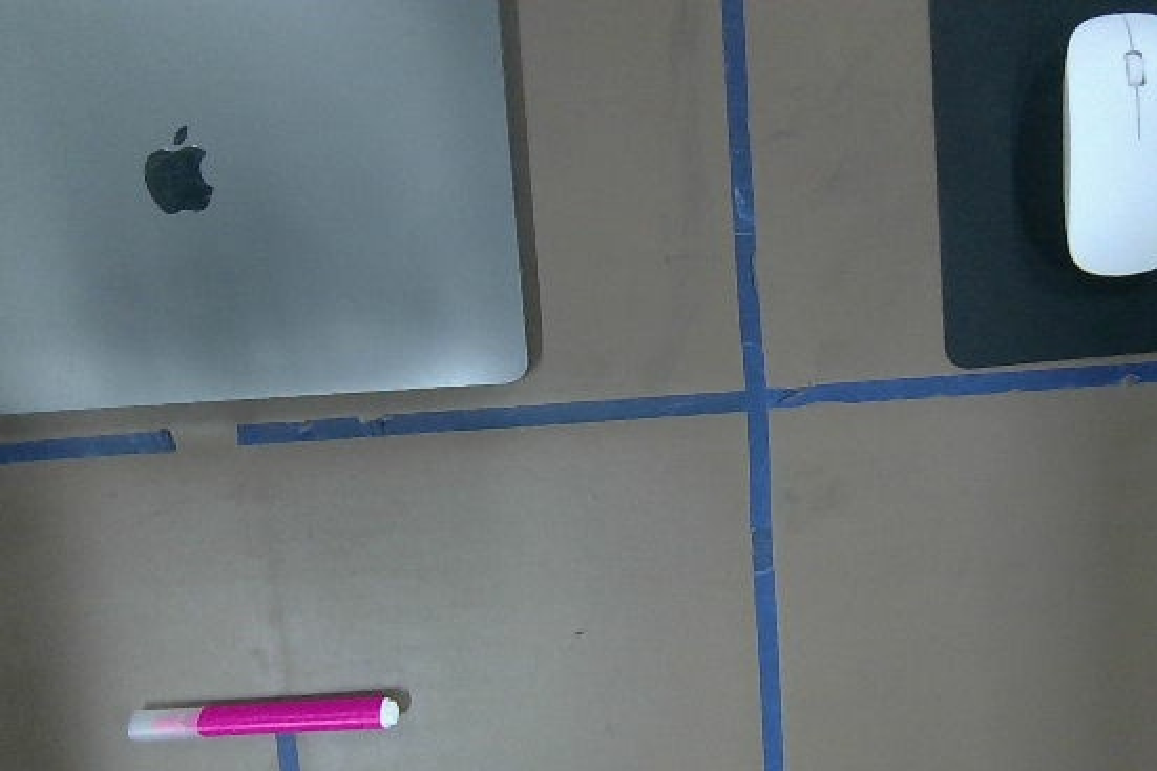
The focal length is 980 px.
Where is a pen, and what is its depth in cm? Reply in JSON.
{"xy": [263, 717], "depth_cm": 48.6}
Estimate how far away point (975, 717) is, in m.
0.492
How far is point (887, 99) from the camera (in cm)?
44.3
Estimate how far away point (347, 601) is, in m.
0.485
